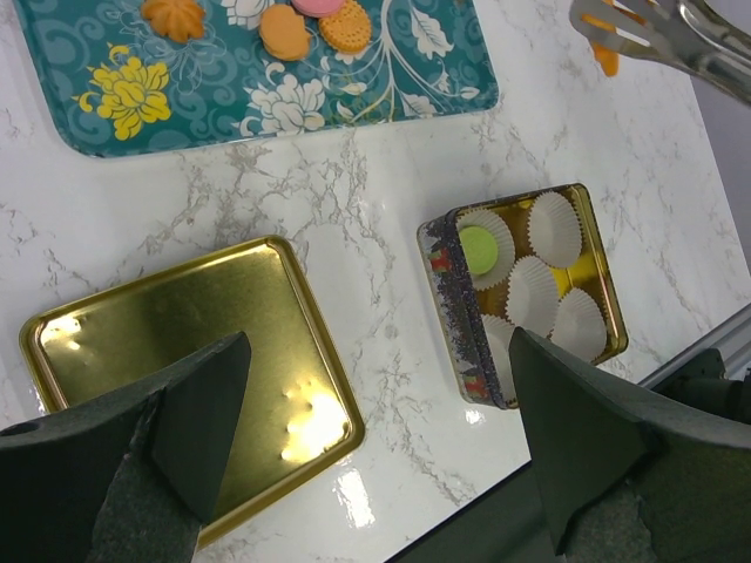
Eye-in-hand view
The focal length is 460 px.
Cropping away the upper part of the picture bit by bit, which of the orange cookie at column 285, row 38 or the green cookie at column 478, row 243 is the last to remain? the green cookie
Would the left-right distance between the green cookie at column 478, row 243 and the orange cookie at column 285, row 38 start shrinking if the green cookie at column 478, row 243 rolled toward the right of the picture? no
Between the claim that the orange cookie at column 285, row 38 is further left than the green cookie at column 478, row 243 and the claim that the green cookie at column 478, row 243 is further left than the orange cookie at column 285, row 38, which is mistaken, the first claim or the second claim? the second claim
Viewed upside down, would the green cookie at column 478, row 243 look higher in the photo than the orange cookie at column 285, row 38? yes
